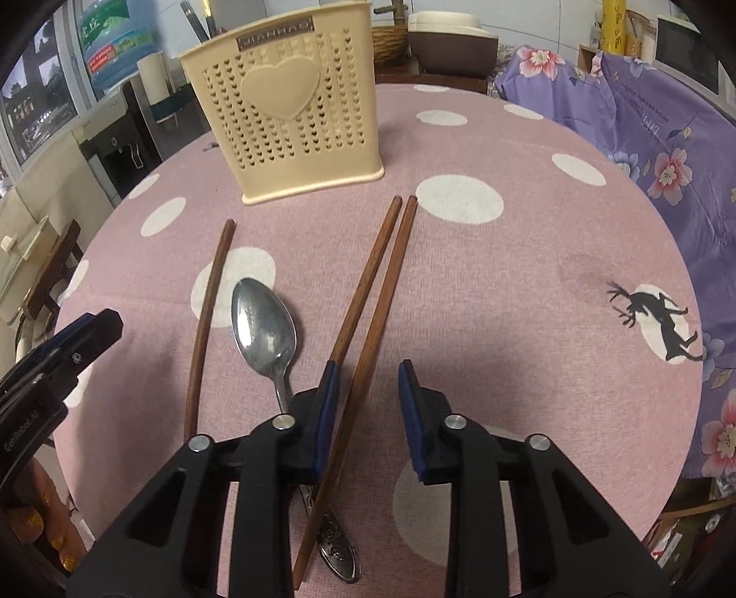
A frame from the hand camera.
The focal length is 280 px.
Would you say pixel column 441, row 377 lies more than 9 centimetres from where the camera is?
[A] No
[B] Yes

[B]

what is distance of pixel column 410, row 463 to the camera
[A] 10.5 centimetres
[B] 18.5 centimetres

[A]

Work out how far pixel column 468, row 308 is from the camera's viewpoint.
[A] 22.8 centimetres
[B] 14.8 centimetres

[B]

